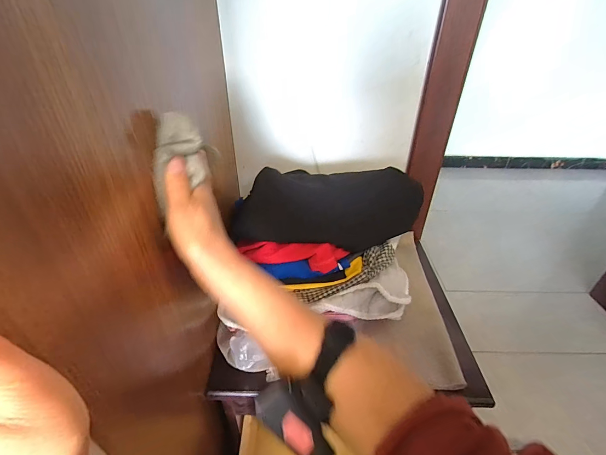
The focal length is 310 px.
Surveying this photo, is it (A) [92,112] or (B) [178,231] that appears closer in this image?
(A) [92,112]

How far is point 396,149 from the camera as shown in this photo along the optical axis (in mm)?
574

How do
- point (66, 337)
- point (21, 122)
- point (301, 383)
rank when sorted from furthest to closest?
point (301, 383)
point (66, 337)
point (21, 122)

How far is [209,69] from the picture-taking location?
50.9cm

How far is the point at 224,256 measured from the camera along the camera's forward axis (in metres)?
0.272

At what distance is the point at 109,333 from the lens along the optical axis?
0.212 metres

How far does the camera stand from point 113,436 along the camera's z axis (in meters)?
0.216

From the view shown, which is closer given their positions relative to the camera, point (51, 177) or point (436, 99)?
point (51, 177)

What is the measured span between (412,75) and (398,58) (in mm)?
36

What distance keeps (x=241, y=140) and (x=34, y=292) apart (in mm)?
467

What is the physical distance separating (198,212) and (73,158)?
10.6cm

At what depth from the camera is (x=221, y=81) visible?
0.520 metres

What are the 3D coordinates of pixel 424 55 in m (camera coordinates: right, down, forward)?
(0.194, -0.275, 0.494)

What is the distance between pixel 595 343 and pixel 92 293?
4.236ft

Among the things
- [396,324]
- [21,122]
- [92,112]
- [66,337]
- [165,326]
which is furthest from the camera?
[396,324]

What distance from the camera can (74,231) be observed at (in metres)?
0.178

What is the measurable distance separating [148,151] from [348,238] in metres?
0.337

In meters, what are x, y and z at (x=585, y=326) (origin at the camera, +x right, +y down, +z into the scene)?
(0.850, 0.298, 0.931)

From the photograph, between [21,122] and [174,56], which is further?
[174,56]

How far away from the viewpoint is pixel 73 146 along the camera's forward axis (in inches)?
6.99

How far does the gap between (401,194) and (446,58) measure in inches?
8.67

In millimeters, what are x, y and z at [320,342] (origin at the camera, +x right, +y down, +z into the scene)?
(14, 94, 251)

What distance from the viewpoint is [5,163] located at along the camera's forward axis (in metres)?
0.137
